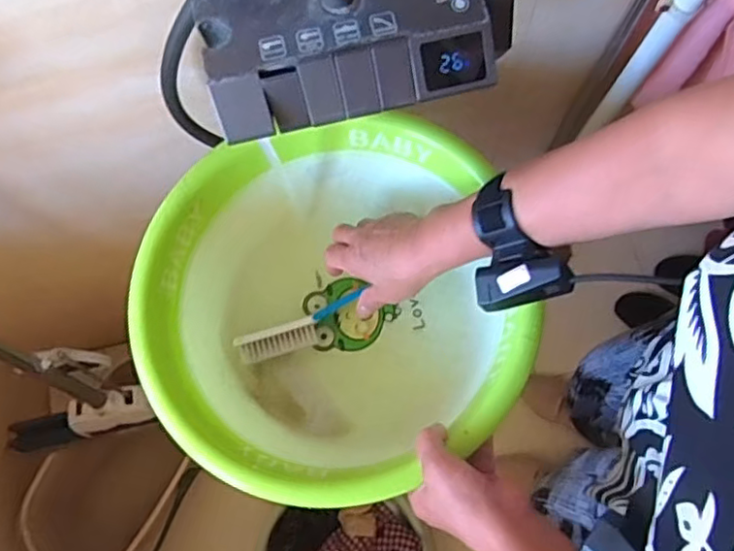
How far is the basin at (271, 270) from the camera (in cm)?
59.1
